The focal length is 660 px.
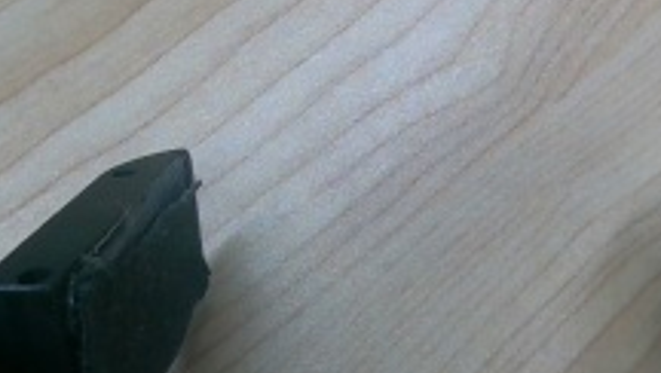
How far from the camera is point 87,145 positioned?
0.116m

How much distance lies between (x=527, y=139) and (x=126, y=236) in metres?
0.068

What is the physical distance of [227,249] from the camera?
0.347ft

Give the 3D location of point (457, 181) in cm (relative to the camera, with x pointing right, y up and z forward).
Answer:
(2.1, 0.1, 10.7)

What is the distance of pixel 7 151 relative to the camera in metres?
0.117

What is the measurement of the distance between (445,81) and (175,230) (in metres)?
0.056

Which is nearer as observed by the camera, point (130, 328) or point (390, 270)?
point (130, 328)

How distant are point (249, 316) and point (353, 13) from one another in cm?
5.9

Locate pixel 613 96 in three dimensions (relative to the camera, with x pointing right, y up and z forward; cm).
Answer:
(5.0, 1.6, 11.2)

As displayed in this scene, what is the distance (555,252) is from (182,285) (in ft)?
0.183

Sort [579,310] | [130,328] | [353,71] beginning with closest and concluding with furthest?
[130,328] < [579,310] < [353,71]

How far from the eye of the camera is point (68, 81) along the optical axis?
0.123m

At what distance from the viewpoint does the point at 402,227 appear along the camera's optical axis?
10.5cm

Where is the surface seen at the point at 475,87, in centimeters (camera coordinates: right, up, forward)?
(2.6, 1.7, 11.5)

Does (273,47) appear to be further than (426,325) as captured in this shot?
Yes

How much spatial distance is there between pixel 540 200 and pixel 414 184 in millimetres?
20

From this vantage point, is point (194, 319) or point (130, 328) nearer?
point (130, 328)

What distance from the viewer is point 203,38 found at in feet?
0.408

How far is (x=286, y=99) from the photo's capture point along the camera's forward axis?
11.7cm

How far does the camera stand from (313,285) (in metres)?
0.102

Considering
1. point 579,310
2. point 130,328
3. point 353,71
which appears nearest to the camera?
point 130,328

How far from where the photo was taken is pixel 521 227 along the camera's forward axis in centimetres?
10.3
